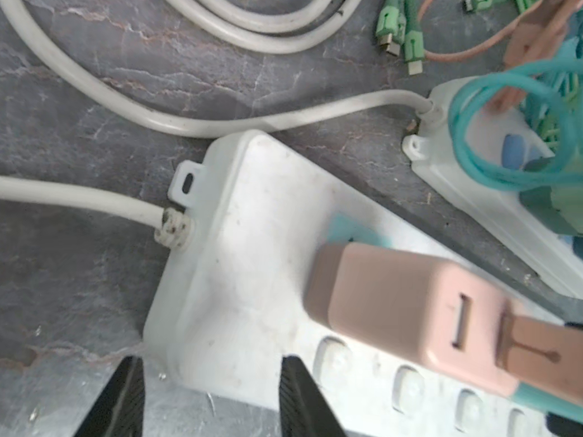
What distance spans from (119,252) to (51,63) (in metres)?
0.06

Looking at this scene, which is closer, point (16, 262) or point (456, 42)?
point (16, 262)

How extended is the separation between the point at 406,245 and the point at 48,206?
13.5 centimetres

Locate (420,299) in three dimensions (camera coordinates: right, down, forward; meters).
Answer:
(0.030, 0.018, 0.106)

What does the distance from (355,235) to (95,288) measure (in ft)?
0.30

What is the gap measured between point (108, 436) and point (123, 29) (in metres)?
0.12

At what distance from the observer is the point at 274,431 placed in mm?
166

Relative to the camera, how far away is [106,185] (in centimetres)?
11.8

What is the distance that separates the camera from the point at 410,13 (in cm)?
21.0

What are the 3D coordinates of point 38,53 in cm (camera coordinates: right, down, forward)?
(-7.9, -4.8, 9.9)

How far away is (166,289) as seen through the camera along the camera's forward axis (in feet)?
0.39

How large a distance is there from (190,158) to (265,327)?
0.06 m

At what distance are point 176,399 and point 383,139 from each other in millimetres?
150

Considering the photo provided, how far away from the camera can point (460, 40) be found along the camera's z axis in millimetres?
251

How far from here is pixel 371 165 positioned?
0.661ft

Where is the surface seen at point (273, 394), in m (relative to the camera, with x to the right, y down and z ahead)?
(-0.007, 0.050, 0.124)

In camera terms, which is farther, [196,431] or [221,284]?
[196,431]

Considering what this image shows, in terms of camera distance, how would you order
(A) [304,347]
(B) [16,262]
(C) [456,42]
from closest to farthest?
(B) [16,262] < (A) [304,347] < (C) [456,42]

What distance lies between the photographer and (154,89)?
12.7 centimetres

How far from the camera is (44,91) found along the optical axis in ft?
0.34

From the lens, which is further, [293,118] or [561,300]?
[561,300]

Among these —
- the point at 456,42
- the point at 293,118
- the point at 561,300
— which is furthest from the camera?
the point at 561,300

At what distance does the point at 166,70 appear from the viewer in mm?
130
